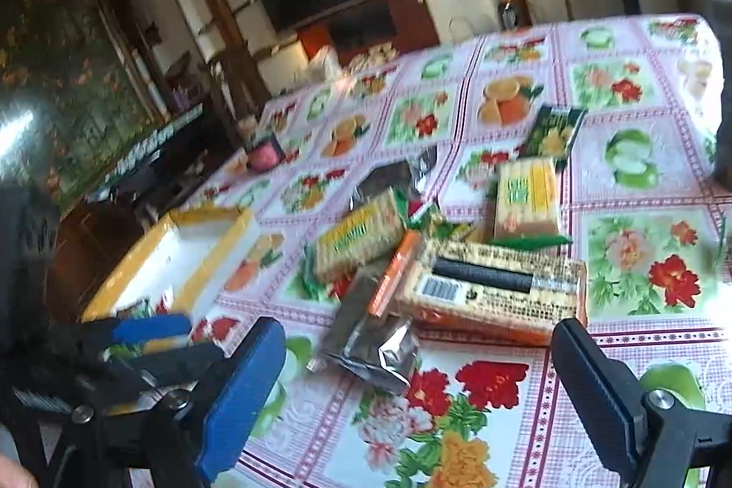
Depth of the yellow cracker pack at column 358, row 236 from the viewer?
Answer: around 29cm
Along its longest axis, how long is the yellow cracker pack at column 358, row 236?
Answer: around 9cm
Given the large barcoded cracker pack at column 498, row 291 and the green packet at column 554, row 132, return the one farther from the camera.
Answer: the green packet
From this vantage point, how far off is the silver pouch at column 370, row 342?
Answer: around 21cm
